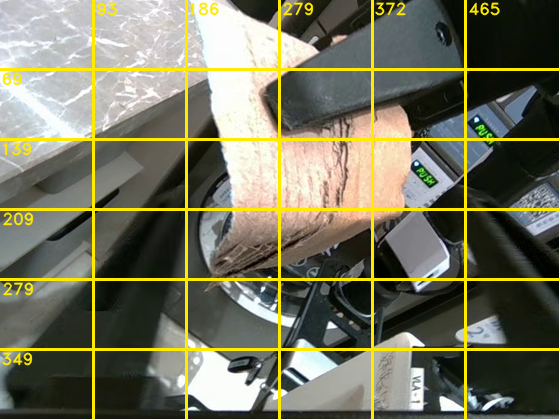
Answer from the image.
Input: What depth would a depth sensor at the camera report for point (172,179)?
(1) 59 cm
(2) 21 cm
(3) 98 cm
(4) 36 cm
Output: (3) 98 cm
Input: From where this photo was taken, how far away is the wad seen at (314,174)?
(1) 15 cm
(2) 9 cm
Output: (2) 9 cm
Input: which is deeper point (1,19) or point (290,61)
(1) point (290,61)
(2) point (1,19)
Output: (2) point (1,19)
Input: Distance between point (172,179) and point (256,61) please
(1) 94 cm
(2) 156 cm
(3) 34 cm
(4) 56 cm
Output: (1) 94 cm
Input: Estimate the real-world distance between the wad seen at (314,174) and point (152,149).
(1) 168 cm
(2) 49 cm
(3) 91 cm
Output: (3) 91 cm
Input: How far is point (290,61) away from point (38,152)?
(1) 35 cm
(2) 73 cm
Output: (1) 35 cm
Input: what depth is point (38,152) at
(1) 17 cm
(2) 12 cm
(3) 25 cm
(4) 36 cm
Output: (4) 36 cm
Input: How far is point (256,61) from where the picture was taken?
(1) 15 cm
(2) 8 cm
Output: (2) 8 cm
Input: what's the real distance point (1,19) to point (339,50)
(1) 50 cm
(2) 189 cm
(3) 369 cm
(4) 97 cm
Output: (1) 50 cm
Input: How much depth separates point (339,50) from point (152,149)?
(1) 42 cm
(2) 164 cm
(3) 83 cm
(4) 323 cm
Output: (3) 83 cm
